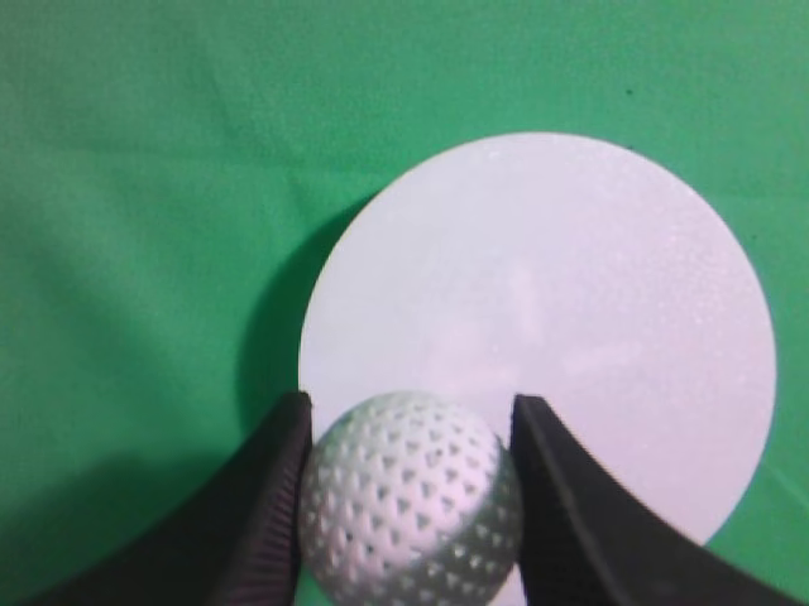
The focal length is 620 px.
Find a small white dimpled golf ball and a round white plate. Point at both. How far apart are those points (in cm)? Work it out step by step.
Small white dimpled golf ball: at (411, 518), depth ≈ 9.4 cm
Round white plate: at (540, 264), depth ≈ 16.3 cm
Offset in the image plane ≈ 5.3 cm
Depth offset = 16.3 − 9.4 = 6.9 cm
Straight-line distance = √(offset in the image plane² + depth offset²) = √(5.3² + 6.9²) = 8.7 cm
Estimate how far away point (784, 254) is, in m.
0.163
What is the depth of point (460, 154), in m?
0.163
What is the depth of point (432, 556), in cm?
9.3
